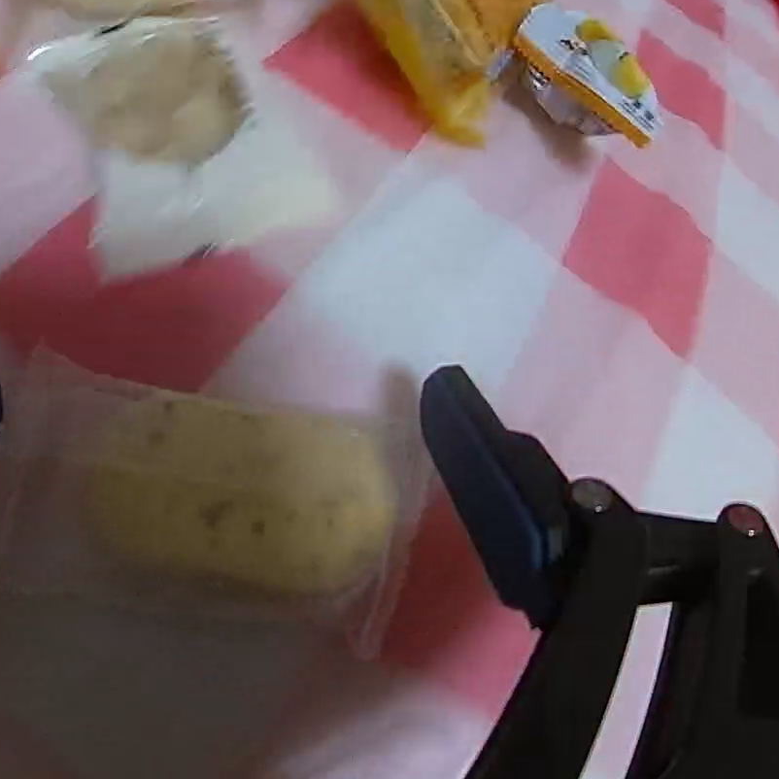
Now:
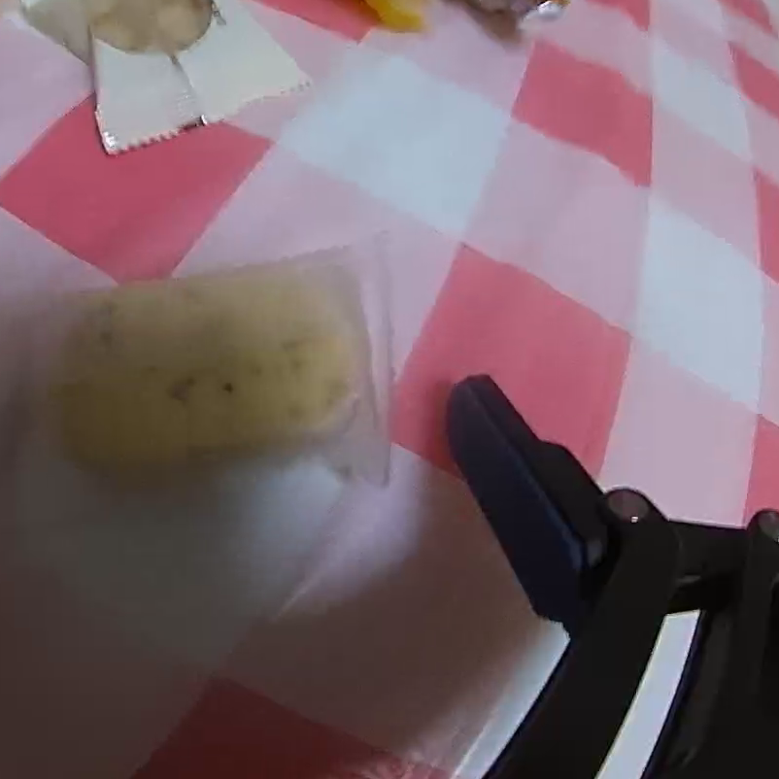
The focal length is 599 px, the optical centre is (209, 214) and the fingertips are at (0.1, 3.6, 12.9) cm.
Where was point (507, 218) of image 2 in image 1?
[530, 398]
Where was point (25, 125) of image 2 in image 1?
[20, 226]
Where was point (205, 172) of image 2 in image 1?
[214, 309]
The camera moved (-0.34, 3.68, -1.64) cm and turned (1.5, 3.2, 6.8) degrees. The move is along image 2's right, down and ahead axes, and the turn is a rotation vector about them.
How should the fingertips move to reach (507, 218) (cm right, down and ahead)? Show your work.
In image 1: (530, 398)
Lens distortion: too large to triangulate
Depth ≈ 14.2 cm
Right of the camera ≈ 7.8 cm
Down from the camera ≈ 0.1 cm
Offset = (right, down, depth) - fingertips = (7.8, 0.1, 14.2) - (0.1, 3.6, 12.9) = (7.7, -3.5, 1.3) cm
If I closed now, would that point be between the fingertips? no
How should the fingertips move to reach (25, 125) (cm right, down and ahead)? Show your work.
In image 1: (20, 226)
Lens distortion: small
Corrected for the turn = (20, 226) rotated by (-1.5, -3.2, -6.8) degrees = (-14, 267)
Shift in y = 267 - 125 = 142 px
Pixels from centre = 267 - 214 = 53 px
Depth = (focal length × move down - pixels from centre × move ahead) / shift = (599 × 3.68 - 53 × (-1.64)) / 142 = (2204.32 - (-86.92)) / 142 = 2291.24 / 142 = 16.1 cm
Right of the camera ≈ -5.1 cm
Down from the camera ≈ -2.5 cm
Offset = (right, down, depth) - fingertips = (-5.1, -2.5, 16.1) - (0.1, 3.6, 12.9) = (-5.2, -6.1, 3.2) cm
If I closed now, would that point be between the fingertips? no
